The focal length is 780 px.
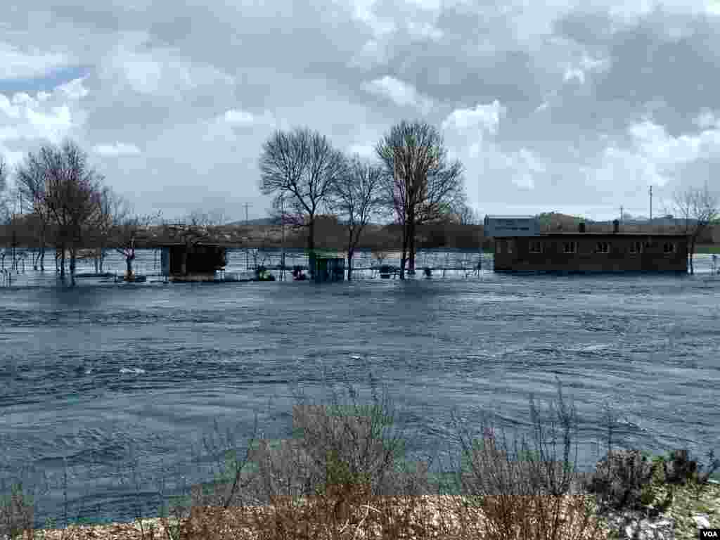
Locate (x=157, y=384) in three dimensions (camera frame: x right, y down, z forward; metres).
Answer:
(-4.53, 2.55, 17.50)

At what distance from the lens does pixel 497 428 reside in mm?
12945

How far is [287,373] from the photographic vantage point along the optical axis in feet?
61.3

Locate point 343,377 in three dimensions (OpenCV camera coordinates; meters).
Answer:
(-0.37, 2.43, 17.77)

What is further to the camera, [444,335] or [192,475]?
[444,335]

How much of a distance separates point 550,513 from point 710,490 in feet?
12.6

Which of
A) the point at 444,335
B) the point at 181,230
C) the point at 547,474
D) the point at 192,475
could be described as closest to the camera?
the point at 547,474

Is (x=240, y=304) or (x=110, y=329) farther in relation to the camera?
(x=240, y=304)

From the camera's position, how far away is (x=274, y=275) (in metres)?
63.6

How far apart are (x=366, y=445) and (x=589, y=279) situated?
57.1 m

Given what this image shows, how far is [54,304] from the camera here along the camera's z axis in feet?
125

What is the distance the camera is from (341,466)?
7598 millimetres

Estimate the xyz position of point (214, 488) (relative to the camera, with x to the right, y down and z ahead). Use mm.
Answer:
(-1354, 2036, 7305)

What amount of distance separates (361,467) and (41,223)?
239 feet

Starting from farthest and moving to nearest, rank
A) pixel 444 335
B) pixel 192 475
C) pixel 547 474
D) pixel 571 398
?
pixel 444 335, pixel 571 398, pixel 192 475, pixel 547 474

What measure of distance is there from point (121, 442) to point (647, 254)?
6689cm

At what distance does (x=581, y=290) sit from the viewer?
160 feet

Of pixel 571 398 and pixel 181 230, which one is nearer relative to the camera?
pixel 571 398

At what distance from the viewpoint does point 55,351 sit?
22391mm

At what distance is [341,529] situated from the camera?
665cm

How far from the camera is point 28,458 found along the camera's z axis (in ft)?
38.1

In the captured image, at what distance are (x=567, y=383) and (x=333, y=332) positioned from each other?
1100cm

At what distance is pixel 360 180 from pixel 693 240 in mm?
31581
